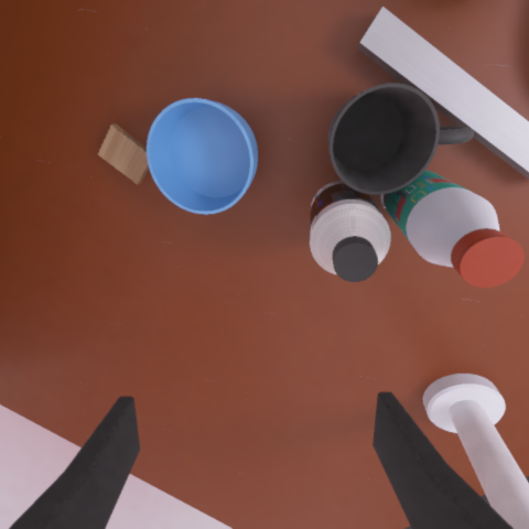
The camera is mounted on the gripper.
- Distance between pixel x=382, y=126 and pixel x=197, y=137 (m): 0.177
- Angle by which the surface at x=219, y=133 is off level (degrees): 0
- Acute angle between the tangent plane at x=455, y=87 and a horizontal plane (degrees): 0
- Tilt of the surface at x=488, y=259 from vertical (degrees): 90
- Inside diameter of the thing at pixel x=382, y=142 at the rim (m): 0.069
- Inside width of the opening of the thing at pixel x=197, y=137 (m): 0.094
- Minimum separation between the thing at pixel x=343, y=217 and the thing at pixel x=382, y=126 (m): 0.007
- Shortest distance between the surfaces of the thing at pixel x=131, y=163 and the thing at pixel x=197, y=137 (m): 0.015
